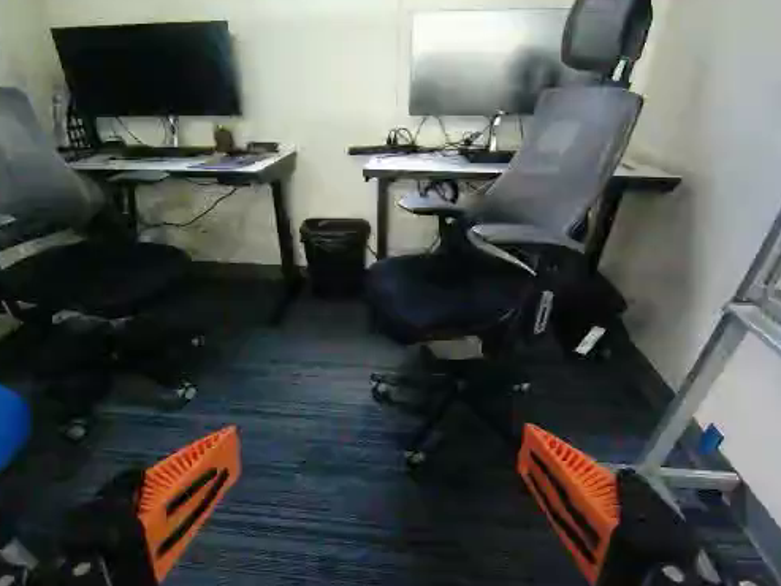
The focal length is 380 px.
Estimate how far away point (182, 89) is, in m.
1.769
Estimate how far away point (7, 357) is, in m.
1.705
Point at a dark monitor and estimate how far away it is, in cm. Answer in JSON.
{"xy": [154, 68], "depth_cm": 171.2}
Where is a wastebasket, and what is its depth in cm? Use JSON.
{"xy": [333, 239], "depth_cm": 205.8}
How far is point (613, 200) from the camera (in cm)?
181.6
